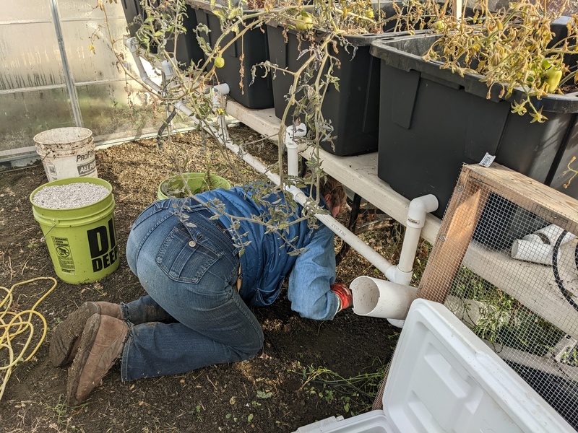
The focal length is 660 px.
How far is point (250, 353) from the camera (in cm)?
219.5
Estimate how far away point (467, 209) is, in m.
1.497
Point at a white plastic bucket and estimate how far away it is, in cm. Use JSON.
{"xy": [66, 152], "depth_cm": 330.3}
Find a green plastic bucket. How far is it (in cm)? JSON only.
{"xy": [80, 235], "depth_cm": 252.3}
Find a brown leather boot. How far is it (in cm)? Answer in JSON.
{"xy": [95, 355], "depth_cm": 203.0}
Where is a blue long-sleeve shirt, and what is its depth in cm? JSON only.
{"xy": [277, 256], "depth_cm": 211.9}
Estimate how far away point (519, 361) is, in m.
1.563
